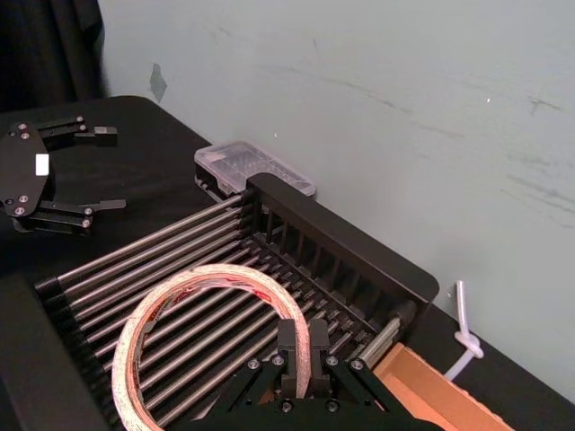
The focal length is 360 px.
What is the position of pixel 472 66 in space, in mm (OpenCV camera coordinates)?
(146, -124, 281)

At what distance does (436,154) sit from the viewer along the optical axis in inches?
12.95

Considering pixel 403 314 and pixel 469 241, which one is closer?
pixel 403 314

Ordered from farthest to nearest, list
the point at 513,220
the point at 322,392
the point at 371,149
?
the point at 371,149 → the point at 513,220 → the point at 322,392

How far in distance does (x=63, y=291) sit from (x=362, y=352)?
0.227 meters

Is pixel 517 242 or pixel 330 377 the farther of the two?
pixel 517 242

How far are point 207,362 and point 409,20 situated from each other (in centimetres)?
33.7

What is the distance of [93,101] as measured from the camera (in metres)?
0.710

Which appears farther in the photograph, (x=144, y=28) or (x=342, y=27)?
(x=144, y=28)

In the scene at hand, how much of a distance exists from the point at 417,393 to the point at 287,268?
0.550ft

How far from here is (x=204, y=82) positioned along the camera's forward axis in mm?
576

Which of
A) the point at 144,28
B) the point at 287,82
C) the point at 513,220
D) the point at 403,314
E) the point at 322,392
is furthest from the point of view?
the point at 144,28

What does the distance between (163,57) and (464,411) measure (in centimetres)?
69.3

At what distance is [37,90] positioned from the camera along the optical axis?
31.81 inches

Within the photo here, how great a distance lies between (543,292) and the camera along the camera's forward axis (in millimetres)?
302

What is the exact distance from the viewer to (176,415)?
256 mm

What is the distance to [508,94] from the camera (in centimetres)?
26.9

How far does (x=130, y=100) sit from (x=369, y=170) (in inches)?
22.72

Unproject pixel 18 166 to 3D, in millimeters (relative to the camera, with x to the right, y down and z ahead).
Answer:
(-204, -41, 264)

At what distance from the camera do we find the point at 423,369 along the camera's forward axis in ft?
0.928

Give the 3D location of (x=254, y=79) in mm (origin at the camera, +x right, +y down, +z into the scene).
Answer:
(-48, -194, 482)

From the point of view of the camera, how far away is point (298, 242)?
38.0 centimetres

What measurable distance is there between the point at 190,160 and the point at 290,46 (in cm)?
24.5
